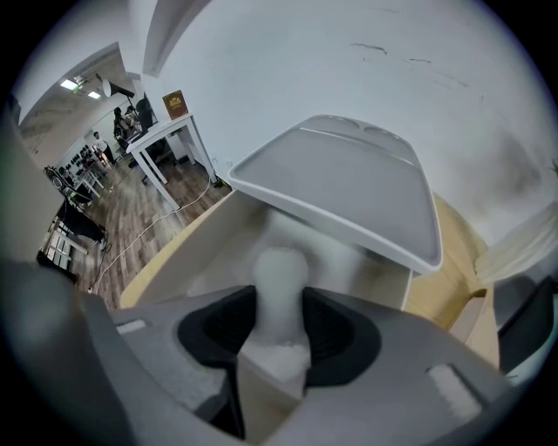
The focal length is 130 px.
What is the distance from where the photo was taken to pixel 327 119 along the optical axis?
19.6 cm

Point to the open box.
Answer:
(209, 240)

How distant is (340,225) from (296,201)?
1.18 inches

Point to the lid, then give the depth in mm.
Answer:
[341,188], 101 mm

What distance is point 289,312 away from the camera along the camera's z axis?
0.089 m

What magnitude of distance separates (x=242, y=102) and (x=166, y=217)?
134.6 centimetres

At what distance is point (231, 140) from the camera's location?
683mm

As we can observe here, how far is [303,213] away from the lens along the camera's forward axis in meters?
0.083

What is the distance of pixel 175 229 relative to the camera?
1.066 m

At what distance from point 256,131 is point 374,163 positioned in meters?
0.551

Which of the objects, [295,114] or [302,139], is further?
[295,114]

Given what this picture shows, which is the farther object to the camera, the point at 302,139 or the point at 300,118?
the point at 300,118

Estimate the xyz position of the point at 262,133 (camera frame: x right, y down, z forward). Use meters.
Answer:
(-0.072, -0.377, 0.494)

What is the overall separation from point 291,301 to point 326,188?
0.094m

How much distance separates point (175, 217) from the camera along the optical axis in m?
1.138

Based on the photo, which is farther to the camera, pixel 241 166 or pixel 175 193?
pixel 175 193

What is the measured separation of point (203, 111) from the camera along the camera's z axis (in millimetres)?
657

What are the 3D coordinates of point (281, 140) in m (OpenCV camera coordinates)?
(0.002, -0.106, 0.154)

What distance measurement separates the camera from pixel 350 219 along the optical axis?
0.085m
